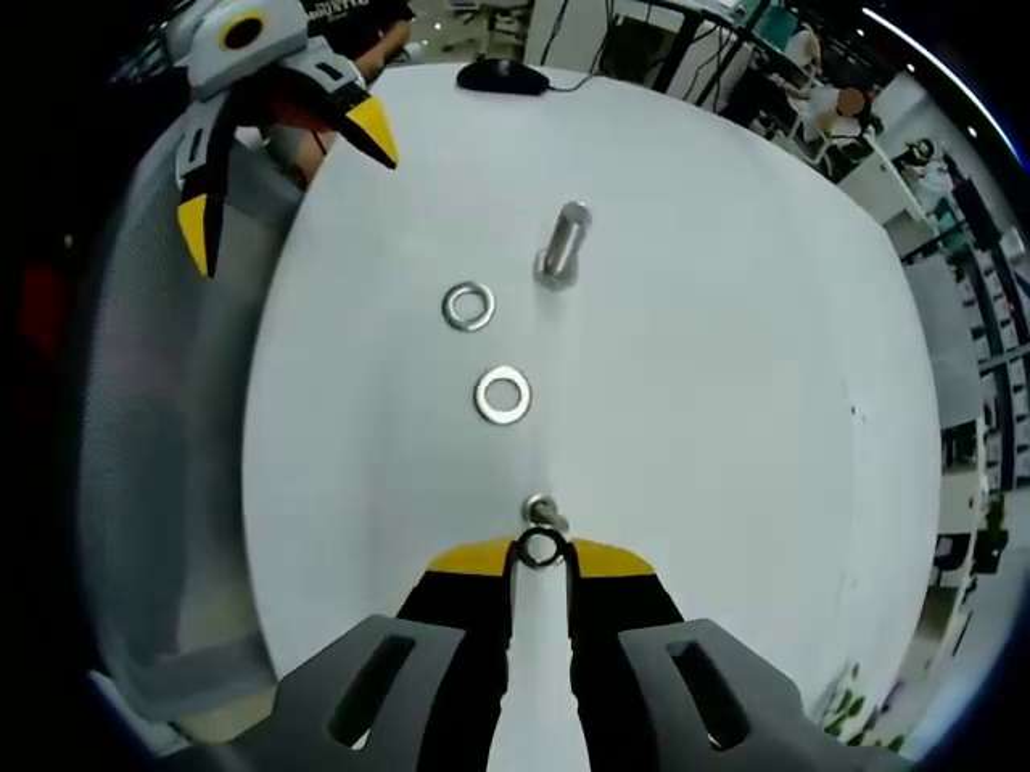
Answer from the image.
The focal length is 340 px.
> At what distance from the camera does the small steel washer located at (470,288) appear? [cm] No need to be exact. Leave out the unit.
22
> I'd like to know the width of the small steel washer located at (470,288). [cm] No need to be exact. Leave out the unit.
3
